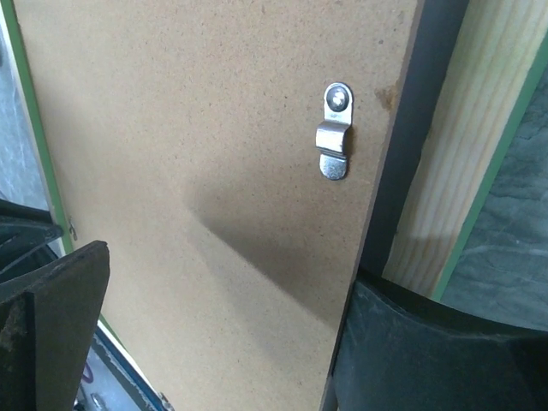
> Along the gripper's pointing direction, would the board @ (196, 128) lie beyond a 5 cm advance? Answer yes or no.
No.
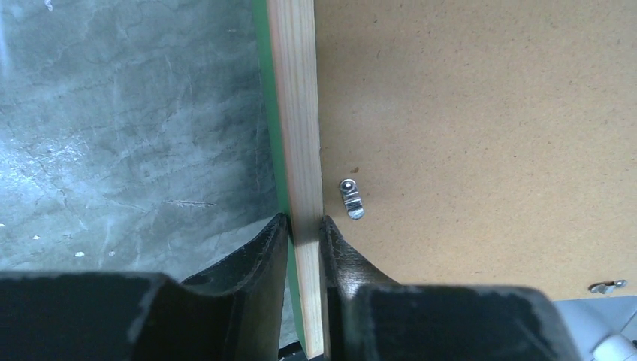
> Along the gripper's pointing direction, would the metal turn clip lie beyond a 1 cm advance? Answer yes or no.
Yes.
